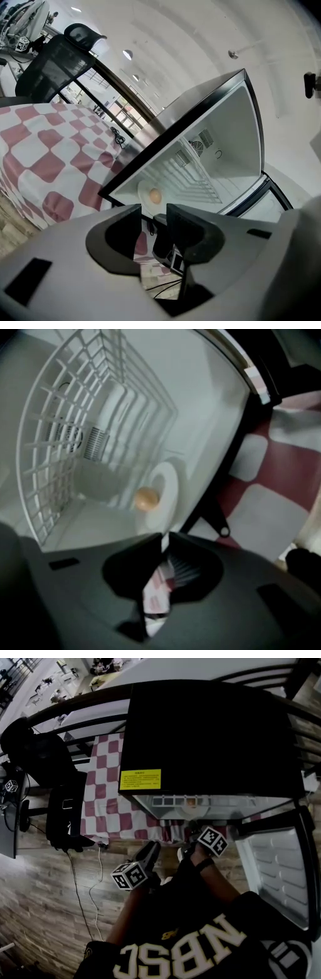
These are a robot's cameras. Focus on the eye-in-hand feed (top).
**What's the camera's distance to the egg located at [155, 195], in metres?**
Its depth is about 0.352 metres.

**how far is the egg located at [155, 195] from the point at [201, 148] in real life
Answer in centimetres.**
About 28.9 centimetres, straight-line.

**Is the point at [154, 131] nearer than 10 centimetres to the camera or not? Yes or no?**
No

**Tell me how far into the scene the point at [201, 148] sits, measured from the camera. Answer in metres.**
Looks like 0.416 metres.

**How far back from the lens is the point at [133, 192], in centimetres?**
27.9 centimetres, roughly.

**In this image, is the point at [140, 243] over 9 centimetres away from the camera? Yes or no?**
Yes

